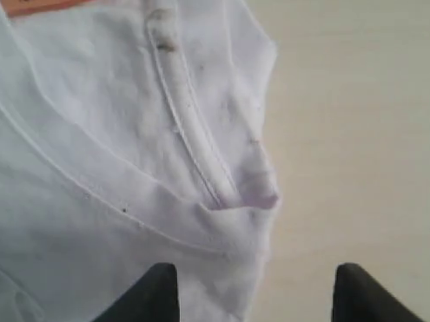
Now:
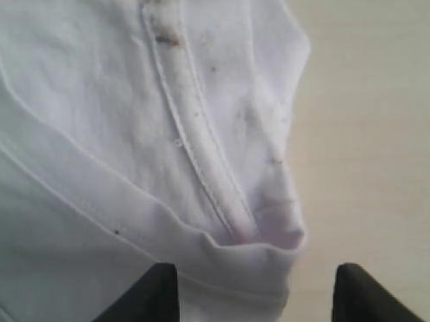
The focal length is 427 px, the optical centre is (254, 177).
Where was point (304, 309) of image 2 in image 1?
[284, 271]
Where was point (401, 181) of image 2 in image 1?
[355, 156]
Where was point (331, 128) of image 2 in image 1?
[296, 115]
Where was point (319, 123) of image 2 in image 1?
[286, 111]
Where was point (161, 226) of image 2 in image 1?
[162, 202]
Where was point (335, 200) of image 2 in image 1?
[304, 174]
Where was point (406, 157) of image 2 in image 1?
[356, 135]
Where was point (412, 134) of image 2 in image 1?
[359, 117]
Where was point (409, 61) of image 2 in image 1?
[352, 59]
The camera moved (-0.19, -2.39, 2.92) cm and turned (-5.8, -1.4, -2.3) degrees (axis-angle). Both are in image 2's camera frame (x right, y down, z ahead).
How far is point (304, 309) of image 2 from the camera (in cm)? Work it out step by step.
Same point in image 1: (284, 271)
Lens distortion: small
With the camera's turn undone = (284, 271) rotated by (5.8, 1.4, 2.3) degrees = (291, 228)
Shift in y = 228 - 309 = -81 px
Pixels from centre = 228 - 177 = 51 px
Depth = (focal length * move down - pixels from centre * move ahead) / shift = (427 * (-2.39) - 51 * 2.92) / (-81) = (-1020.53 - 148.92) / (-81) = -1169.45 / (-81) = 14.4 cm
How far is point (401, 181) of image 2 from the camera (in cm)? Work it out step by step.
Same point in image 1: (355, 156)
Lens distortion: small
With the camera's turn undone = (355, 156) rotated by (5.8, 1.4, 2.3) degrees = (369, 116)
Shift in y = 116 - 181 = -65 px
Pixels from centre = 116 - 177 = -61 px
Depth = (focal length * move down - pixels from centre * move ahead) / shift = (427 * (-2.39) - (-61) * 2.92) / (-65) = (-1020.53 - (-178.12)) / (-65) = -842.41 / (-65) = 13.0 cm
